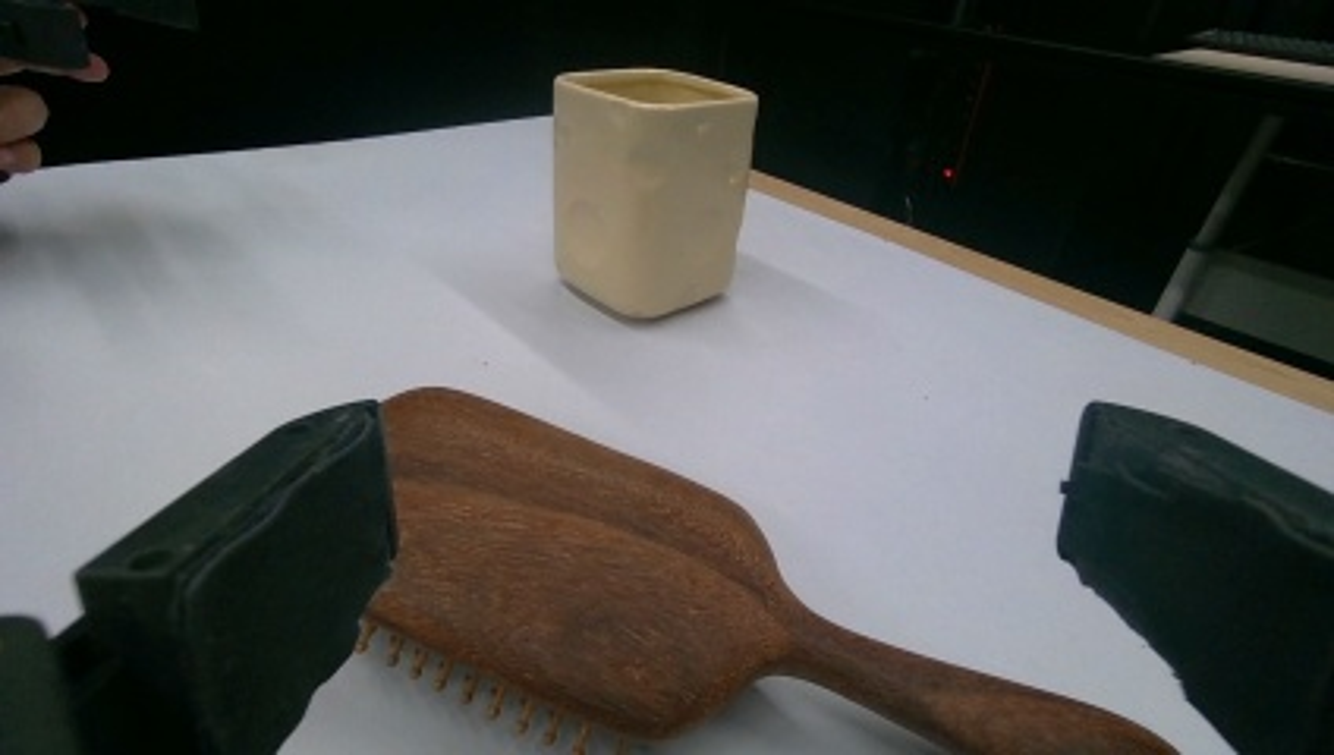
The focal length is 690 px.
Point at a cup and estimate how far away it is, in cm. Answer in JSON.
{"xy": [655, 127], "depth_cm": 29.8}
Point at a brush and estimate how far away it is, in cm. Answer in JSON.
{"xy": [586, 583], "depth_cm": 16.2}
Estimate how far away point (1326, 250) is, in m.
1.342
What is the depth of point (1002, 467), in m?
0.277
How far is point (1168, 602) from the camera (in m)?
0.073
